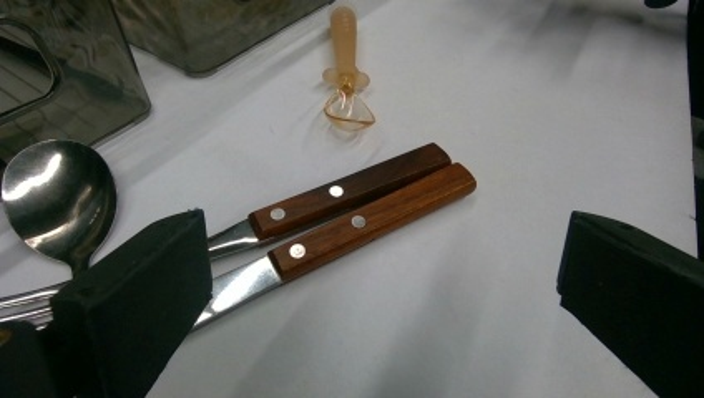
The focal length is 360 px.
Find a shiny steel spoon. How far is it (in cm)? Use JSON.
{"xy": [55, 194], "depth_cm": 13.5}
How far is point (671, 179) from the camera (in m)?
0.200
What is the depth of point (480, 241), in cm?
16.0
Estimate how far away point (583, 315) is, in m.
0.077
